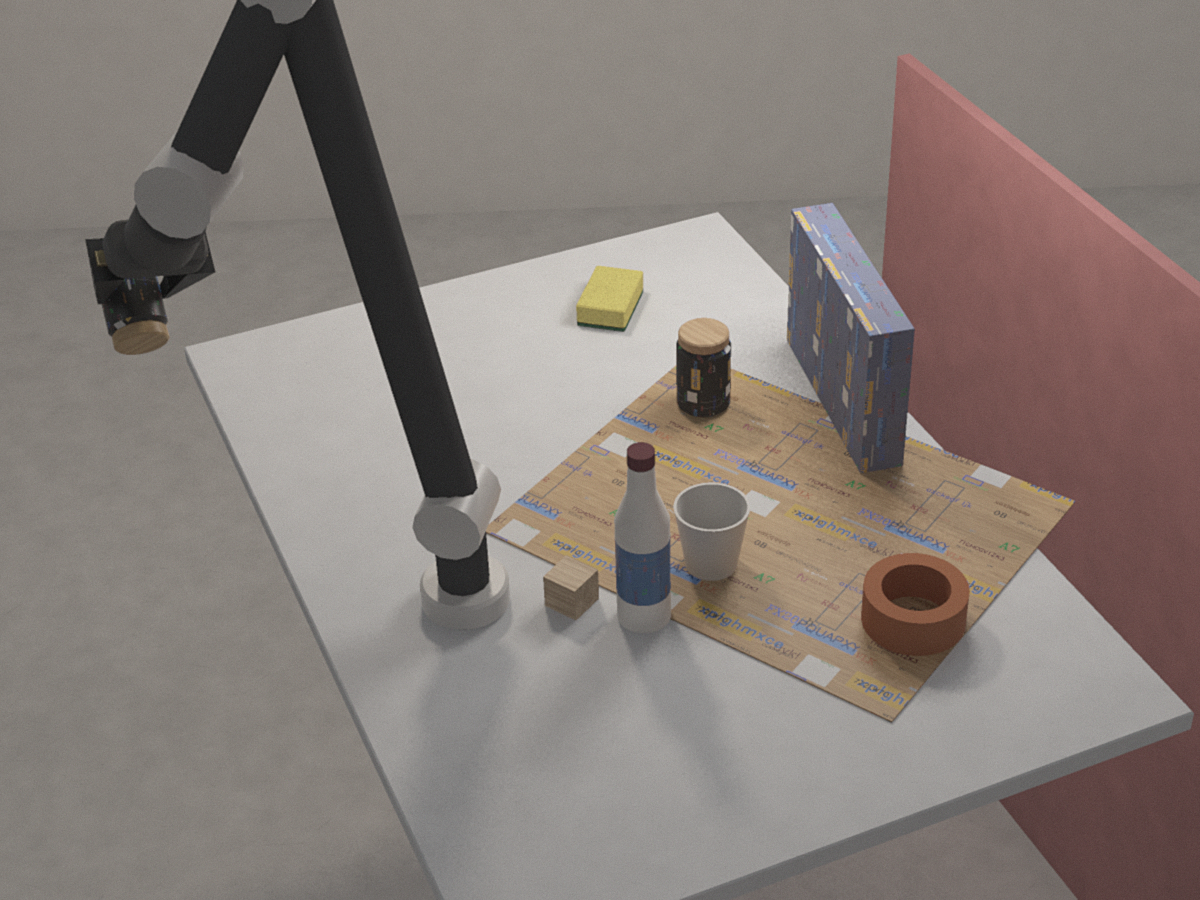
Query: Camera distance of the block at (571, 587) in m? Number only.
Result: 2.15
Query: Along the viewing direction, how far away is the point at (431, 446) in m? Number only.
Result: 2.03
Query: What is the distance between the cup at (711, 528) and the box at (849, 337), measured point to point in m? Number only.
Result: 0.29
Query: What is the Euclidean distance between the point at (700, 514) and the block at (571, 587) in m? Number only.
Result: 0.19
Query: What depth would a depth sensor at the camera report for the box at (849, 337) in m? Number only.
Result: 2.31
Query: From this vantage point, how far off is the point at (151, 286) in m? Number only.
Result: 2.02
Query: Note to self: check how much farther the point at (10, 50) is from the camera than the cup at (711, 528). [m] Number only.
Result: 2.17
